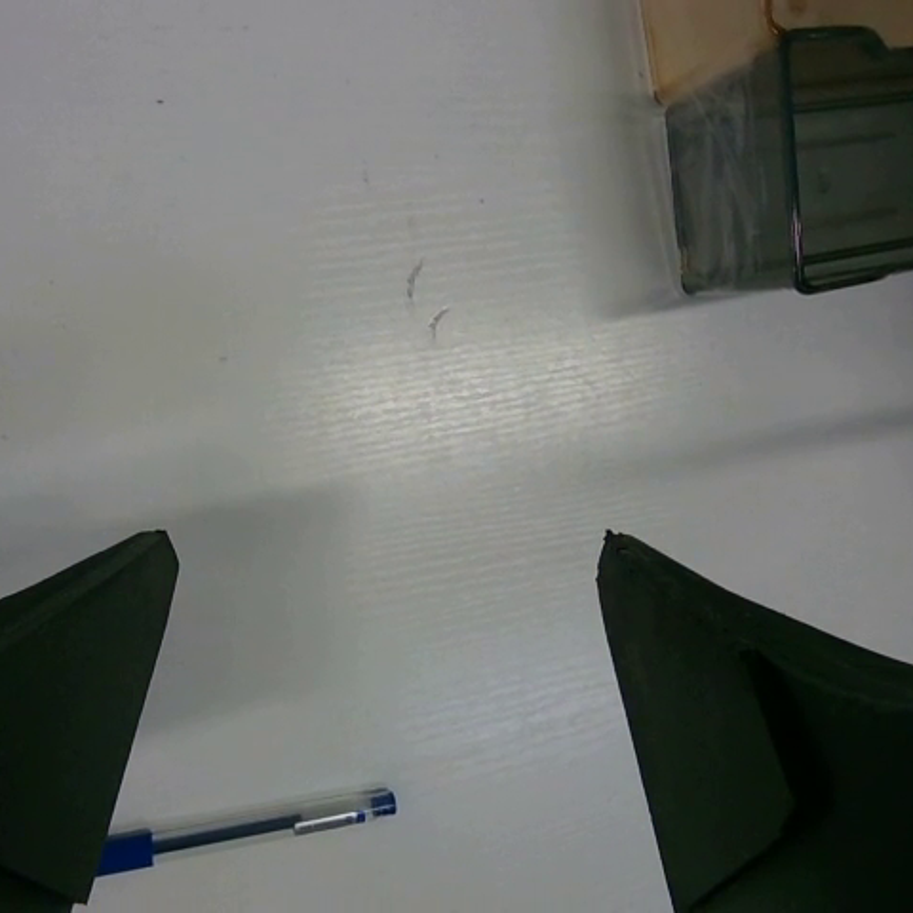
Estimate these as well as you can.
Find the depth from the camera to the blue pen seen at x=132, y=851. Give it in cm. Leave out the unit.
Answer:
24.4
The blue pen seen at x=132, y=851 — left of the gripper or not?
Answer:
yes
